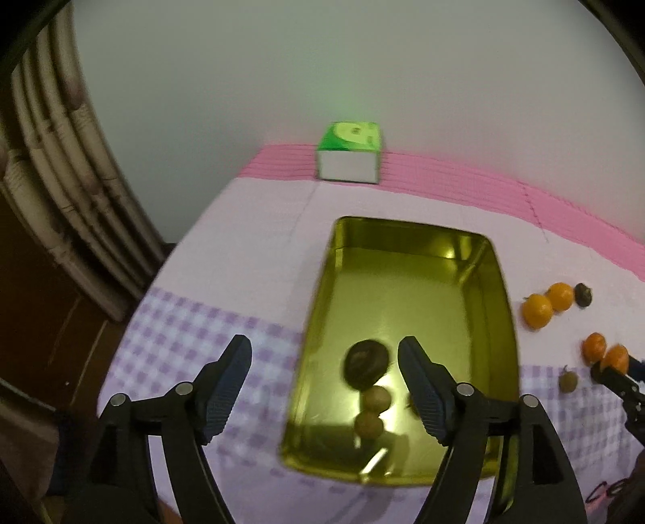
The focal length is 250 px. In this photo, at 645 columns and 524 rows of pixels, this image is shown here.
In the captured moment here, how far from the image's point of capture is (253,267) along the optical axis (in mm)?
280

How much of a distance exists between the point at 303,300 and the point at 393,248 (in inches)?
4.56

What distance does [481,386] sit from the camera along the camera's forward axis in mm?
178

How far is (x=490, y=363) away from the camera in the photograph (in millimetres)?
187

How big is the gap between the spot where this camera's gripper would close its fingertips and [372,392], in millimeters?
79

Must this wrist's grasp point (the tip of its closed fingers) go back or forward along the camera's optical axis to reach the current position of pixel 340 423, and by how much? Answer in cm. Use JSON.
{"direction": "forward", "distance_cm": 4.6}

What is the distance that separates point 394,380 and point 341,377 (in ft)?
0.15

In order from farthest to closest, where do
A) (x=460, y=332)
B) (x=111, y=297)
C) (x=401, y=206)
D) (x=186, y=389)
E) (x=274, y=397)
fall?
1. (x=111, y=297)
2. (x=401, y=206)
3. (x=460, y=332)
4. (x=274, y=397)
5. (x=186, y=389)

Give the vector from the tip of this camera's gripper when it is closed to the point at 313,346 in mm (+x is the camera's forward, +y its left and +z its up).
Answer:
(74, 9, -28)

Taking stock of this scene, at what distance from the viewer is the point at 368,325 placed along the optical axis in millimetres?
228

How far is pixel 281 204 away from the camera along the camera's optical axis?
1.143 ft

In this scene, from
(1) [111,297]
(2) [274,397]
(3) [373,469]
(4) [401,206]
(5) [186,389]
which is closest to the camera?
(5) [186,389]

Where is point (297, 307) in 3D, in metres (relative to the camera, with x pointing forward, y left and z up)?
(0.245, 0.026, -0.034)

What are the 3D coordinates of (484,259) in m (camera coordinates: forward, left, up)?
(0.230, -0.176, 0.015)

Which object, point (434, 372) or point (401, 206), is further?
point (401, 206)

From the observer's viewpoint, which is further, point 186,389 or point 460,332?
point 460,332

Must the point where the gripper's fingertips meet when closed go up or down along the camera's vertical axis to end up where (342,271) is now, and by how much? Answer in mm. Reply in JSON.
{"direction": "up", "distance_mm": 37}

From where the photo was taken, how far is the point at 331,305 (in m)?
0.24

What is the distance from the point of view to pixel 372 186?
1.204 feet

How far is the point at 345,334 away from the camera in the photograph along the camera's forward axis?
0.22 m

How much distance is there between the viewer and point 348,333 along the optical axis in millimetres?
225

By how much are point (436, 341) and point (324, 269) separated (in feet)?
0.41

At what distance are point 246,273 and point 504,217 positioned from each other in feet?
1.28

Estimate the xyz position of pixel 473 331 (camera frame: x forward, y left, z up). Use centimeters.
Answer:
(21.2, -15.1, -5.9)

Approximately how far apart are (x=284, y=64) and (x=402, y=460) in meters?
0.58

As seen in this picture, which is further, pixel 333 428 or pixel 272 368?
pixel 272 368

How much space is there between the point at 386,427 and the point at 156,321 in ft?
0.88
